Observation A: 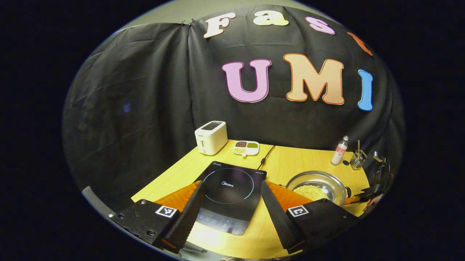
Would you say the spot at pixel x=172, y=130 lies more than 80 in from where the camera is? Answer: No.
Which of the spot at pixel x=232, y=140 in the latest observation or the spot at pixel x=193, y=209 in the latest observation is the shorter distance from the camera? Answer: The spot at pixel x=193, y=209 in the latest observation.
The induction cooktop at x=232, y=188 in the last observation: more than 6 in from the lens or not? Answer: Yes.
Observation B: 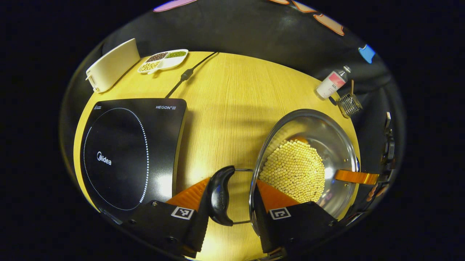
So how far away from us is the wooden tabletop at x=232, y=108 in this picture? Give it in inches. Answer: Around 8.7 in.
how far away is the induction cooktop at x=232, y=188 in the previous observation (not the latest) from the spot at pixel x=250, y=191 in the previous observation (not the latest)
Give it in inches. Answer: Around 2.5 in.
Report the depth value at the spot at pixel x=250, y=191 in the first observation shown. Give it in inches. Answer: Around 14.1 in.
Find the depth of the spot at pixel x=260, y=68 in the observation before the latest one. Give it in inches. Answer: Around 21.0 in.
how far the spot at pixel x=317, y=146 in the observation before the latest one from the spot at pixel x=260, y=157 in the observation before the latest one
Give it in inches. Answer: Around 15.2 in.
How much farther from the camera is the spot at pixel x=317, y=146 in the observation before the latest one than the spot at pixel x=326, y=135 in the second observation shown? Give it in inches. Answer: 16.1 in.
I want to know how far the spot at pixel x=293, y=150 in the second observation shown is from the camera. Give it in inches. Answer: Around 7.6 in.
